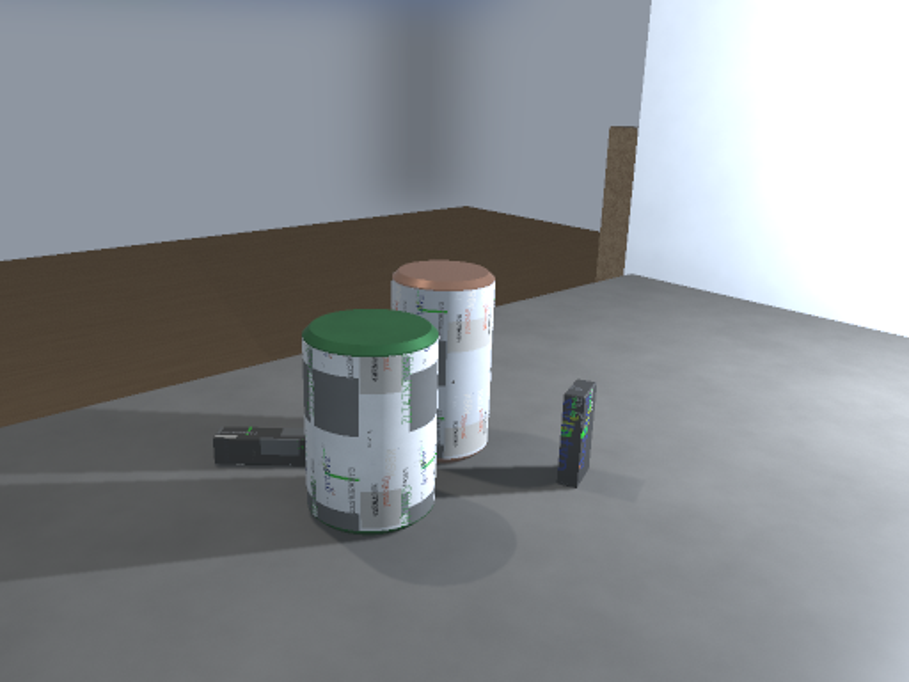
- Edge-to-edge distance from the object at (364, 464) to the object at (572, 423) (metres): 0.08 m
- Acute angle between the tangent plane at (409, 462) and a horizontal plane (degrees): 90°
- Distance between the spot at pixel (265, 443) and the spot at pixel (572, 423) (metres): 0.19 m
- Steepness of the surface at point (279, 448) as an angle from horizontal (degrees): 87°
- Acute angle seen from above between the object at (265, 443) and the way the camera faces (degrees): 88°
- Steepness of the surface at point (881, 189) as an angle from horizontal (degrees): 90°
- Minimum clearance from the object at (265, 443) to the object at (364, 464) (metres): 0.02 m
